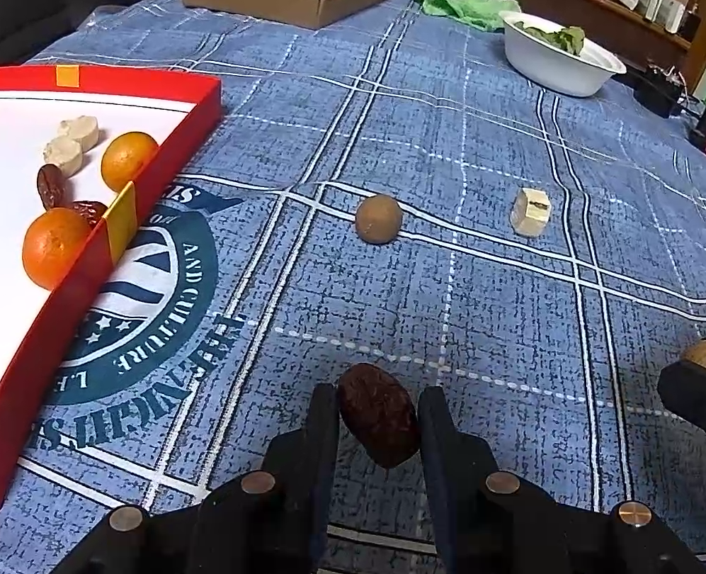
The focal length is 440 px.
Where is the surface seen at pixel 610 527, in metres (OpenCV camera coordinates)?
(0.048, 0.045, 0.062)

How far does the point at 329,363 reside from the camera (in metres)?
0.162

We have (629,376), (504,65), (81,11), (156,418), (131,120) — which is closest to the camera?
(156,418)

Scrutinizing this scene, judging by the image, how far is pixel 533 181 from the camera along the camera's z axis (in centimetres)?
26.2

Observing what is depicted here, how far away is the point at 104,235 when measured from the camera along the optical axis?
160 mm

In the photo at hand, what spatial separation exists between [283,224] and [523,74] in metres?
0.340

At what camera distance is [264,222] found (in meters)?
0.202

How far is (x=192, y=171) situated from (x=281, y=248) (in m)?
0.080

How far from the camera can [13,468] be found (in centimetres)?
11.2

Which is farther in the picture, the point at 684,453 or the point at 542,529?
the point at 684,453

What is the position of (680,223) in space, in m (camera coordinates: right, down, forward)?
(0.251, -0.050, 0.265)

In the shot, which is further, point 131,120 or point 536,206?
point 131,120

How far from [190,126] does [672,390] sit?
25.7 centimetres

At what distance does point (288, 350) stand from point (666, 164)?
1.283 ft

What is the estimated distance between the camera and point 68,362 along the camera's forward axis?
0.145 meters

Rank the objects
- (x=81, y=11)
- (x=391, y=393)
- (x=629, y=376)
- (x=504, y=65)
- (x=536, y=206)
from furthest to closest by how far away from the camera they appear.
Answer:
1. (x=81, y=11)
2. (x=504, y=65)
3. (x=536, y=206)
4. (x=629, y=376)
5. (x=391, y=393)

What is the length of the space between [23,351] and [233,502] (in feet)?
0.334

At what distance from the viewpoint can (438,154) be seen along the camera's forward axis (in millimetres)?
265

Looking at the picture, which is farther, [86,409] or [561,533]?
[86,409]

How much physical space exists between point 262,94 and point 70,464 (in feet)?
0.877

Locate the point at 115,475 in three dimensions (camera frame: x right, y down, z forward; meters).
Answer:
(-0.081, 0.063, 0.122)

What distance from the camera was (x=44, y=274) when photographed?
0.469 feet

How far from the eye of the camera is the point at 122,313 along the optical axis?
0.535 feet
